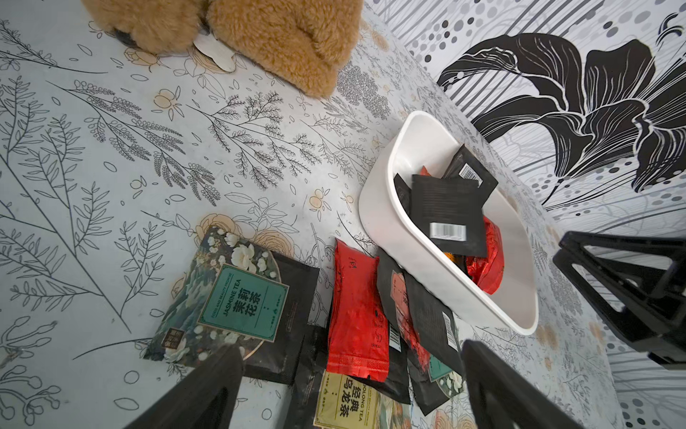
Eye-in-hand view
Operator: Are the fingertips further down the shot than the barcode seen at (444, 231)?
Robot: Yes.
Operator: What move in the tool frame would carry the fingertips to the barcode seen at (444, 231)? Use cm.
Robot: In the gripper's own frame, the offset from the fingertips to the barcode seen at (444, 231) is 9.9 centimetres right, 3.6 centimetres down and 15.0 centimetres forward.
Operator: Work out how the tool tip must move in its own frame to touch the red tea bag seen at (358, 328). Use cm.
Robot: Shift 0.9 centimetres right, 6.5 centimetres down and 6.4 centimetres forward.
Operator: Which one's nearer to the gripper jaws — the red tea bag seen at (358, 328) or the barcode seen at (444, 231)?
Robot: Nearer: the red tea bag
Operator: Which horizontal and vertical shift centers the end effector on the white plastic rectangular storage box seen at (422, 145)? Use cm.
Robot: Shift 9.8 centimetres right and 2.4 centimetres up.
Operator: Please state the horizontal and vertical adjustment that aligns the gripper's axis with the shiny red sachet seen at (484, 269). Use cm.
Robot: Shift 14.2 centimetres right and 7.0 centimetres down.
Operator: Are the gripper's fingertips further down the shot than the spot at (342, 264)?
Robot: Yes.
